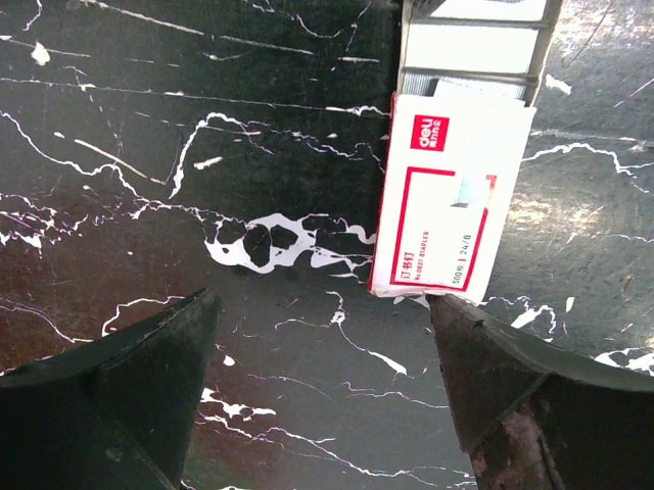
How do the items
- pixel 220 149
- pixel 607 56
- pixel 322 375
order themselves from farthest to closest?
pixel 322 375
pixel 220 149
pixel 607 56

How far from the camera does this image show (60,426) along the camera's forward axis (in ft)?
0.207

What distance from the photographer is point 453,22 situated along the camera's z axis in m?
0.112

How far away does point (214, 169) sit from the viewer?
14.2cm

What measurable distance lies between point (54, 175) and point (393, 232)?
13.1 cm

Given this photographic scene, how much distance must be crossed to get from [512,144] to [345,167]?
0.052m

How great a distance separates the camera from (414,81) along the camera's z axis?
0.395ft

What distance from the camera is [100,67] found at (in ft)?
0.433

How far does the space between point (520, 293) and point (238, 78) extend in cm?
12.4

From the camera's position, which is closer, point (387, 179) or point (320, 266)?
point (387, 179)

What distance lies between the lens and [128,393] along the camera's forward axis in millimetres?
84

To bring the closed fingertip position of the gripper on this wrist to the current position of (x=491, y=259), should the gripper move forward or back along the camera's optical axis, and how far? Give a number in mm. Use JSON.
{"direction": "back", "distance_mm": 19}

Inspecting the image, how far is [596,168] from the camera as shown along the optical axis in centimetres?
12.4

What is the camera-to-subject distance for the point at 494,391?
3.78 inches

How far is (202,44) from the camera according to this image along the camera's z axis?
124 millimetres

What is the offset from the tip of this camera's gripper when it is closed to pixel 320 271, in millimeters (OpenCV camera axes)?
(-1, -11, 5)

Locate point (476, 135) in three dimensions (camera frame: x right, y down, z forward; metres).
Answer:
(0.043, -0.033, 0.115)

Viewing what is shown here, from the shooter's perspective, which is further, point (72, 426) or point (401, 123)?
point (401, 123)

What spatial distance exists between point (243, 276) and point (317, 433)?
91mm

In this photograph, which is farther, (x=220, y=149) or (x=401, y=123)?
(x=220, y=149)

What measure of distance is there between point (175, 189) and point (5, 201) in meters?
0.076

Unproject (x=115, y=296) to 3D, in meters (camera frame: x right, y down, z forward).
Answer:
(-0.093, 0.021, 0.174)

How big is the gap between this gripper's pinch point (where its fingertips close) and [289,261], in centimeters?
2.0

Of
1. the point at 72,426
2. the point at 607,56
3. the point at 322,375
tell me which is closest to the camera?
the point at 72,426

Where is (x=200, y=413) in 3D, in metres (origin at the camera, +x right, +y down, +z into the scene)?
(-0.064, 0.083, 0.199)

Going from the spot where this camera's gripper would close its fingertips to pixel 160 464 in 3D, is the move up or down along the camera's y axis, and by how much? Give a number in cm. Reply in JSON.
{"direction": "down", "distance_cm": 3.6}

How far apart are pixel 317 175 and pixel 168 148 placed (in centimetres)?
5.4
